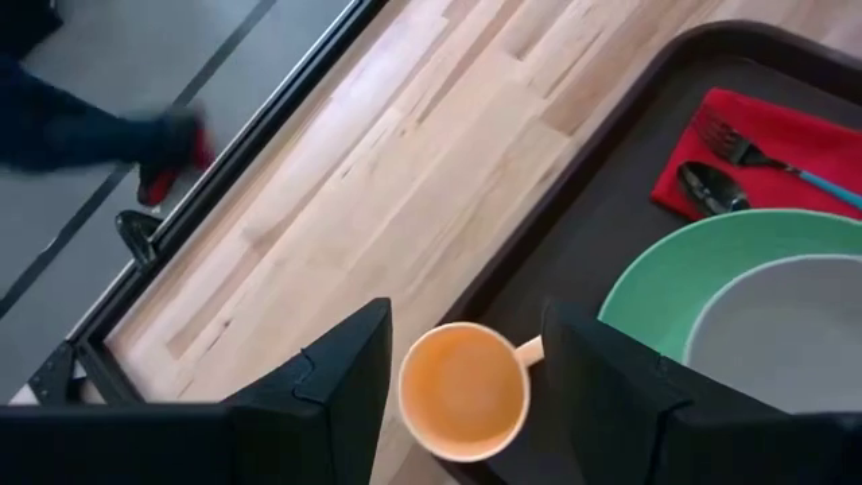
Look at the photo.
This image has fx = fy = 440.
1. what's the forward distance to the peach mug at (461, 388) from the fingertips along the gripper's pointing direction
Ignoring sideways offset, the peach mug at (461, 388) is ahead of the fingertips along the gripper's pointing direction by 15.3 cm.
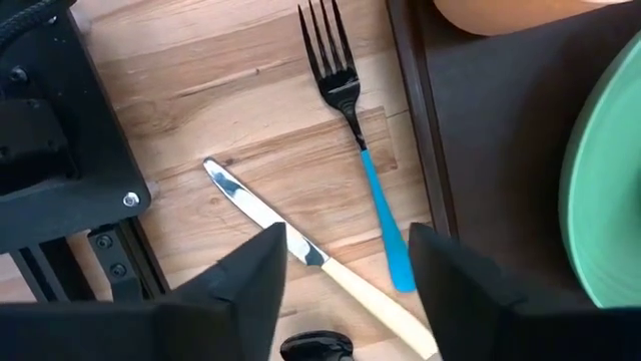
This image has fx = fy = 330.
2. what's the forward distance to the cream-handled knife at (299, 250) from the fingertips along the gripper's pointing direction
Ignoring sideways offset, the cream-handled knife at (299, 250) is ahead of the fingertips along the gripper's pointing direction by 10.2 cm.
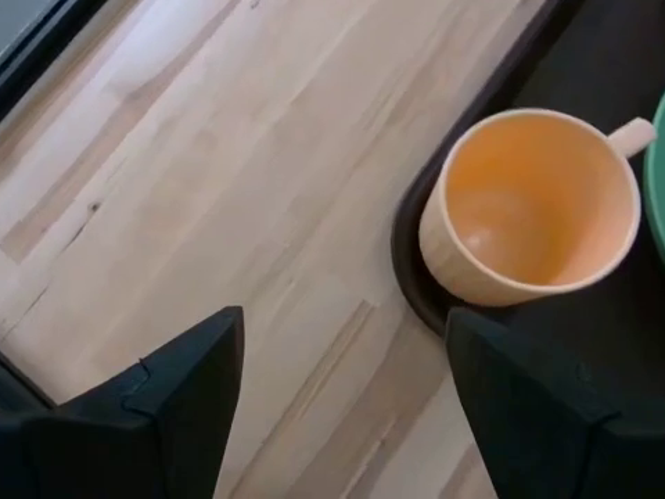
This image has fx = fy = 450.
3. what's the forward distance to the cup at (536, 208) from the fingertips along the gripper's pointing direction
Ignoring sideways offset, the cup at (536, 208) is ahead of the fingertips along the gripper's pointing direction by 16.4 cm.
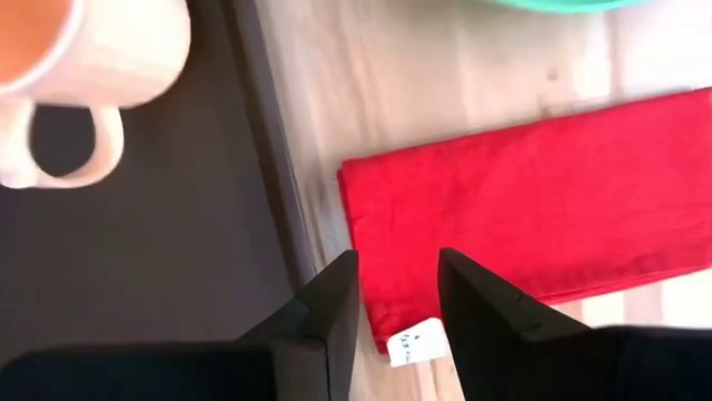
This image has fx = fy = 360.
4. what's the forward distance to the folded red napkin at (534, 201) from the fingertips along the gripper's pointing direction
Ignoring sideways offset, the folded red napkin at (534, 201) is ahead of the fingertips along the gripper's pointing direction by 10.5 cm.
